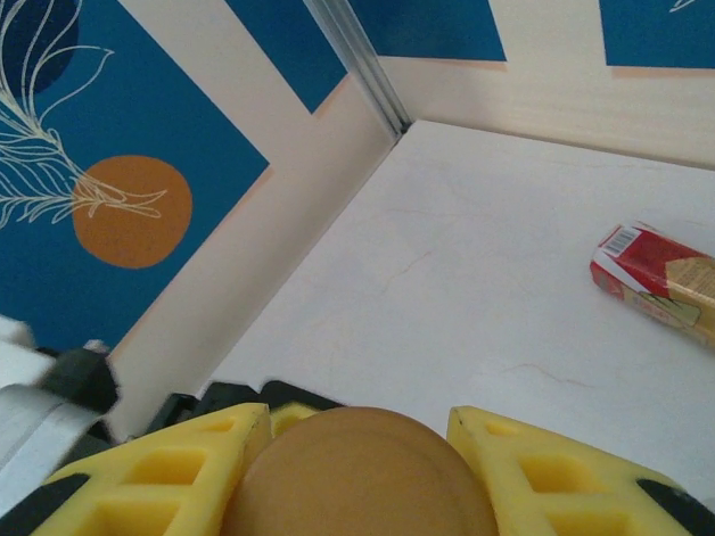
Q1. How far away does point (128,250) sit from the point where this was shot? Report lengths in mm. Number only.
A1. 625

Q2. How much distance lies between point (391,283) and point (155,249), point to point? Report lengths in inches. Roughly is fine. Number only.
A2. 14

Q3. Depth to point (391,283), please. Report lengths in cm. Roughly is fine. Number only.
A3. 63

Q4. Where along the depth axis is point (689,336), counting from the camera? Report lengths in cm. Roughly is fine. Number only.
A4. 42

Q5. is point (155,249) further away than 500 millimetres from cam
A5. yep

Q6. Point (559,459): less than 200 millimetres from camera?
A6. yep

